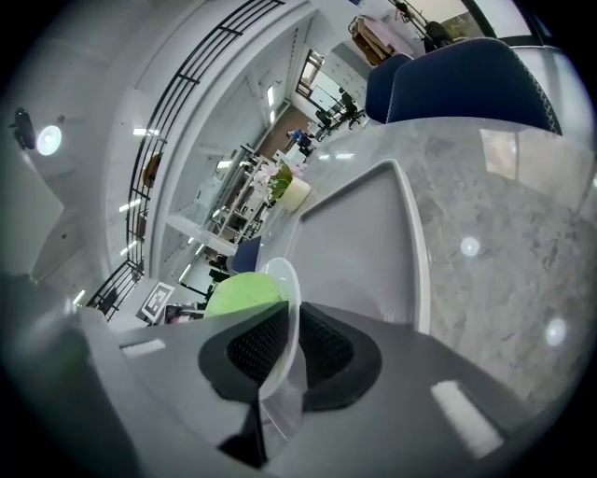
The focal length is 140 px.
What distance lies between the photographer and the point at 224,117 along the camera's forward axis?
8.133 feet

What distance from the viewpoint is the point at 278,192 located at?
48.4 cm

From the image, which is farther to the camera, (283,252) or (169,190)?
(169,190)

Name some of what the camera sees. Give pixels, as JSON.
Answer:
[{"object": "cabbage", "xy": [241, 294]}]

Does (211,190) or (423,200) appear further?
(211,190)

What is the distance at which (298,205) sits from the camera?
0.517 meters

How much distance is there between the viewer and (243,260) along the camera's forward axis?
2.669 ft

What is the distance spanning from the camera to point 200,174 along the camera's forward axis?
300.6 centimetres

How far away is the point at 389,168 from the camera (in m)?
0.188

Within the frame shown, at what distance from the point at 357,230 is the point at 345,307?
112mm

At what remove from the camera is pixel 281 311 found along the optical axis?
93mm

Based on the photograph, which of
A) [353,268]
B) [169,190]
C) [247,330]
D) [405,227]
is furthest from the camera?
[169,190]

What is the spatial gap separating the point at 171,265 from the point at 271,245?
17.203ft

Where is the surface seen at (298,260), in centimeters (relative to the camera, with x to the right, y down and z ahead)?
(0.5, 5.6, 30.6)

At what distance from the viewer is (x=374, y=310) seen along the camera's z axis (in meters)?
0.126

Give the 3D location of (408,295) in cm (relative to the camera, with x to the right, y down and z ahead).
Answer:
(10.5, 5.7, 10.5)

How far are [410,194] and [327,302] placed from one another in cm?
17.9

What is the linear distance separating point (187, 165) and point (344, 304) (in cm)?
338.4
